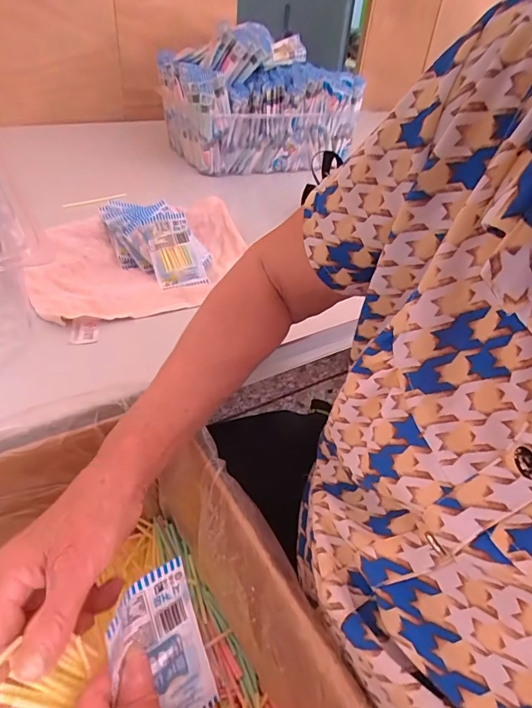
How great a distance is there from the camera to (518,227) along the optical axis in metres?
0.16

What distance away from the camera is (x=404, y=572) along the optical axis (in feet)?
0.81

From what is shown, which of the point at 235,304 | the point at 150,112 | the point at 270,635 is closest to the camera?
the point at 270,635

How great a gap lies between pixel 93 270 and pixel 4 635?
17.51 inches

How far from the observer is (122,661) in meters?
0.25

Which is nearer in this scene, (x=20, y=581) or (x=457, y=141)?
(x=457, y=141)

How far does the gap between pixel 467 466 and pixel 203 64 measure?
0.96m

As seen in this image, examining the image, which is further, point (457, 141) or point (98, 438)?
point (98, 438)

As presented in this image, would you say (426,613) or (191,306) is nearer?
(426,613)

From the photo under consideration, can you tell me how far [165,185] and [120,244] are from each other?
20.98 inches

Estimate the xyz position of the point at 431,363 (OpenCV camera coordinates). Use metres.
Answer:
(0.088, 0.005, 0.234)

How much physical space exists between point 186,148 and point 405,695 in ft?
3.47

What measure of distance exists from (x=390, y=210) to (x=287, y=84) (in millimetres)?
794

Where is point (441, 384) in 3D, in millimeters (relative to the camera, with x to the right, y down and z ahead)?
(93, 16, 233)

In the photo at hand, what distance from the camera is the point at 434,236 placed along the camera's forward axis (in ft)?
0.79

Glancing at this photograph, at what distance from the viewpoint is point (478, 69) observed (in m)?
0.21

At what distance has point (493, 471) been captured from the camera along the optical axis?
21.4 centimetres

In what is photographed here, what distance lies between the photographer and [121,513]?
0.28m

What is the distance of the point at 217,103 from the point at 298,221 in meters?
0.65

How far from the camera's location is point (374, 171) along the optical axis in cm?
27.0

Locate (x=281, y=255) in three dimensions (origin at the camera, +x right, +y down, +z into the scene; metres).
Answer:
(0.013, -0.080, 0.355)

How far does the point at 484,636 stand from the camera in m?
0.21

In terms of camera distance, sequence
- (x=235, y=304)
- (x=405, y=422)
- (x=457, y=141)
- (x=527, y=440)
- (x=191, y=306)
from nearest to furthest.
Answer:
(x=527, y=440) < (x=457, y=141) < (x=405, y=422) < (x=235, y=304) < (x=191, y=306)
